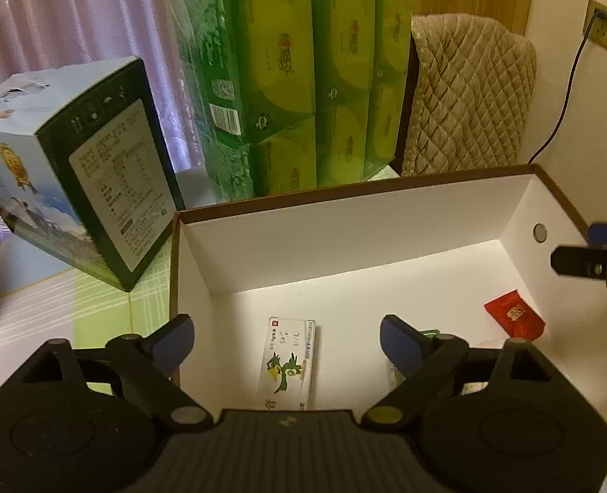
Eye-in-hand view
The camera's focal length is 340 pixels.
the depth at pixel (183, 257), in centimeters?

22.8 centimeters, roughly.

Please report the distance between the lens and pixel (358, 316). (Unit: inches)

Roughly 12.1 inches from the viewpoint.

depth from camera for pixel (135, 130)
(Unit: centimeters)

It's about 26.1 centimeters away.

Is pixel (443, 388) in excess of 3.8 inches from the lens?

no

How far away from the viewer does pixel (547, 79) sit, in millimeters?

About 525 millimeters.

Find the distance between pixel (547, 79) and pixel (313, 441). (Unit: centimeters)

About 82.0 centimeters apart.

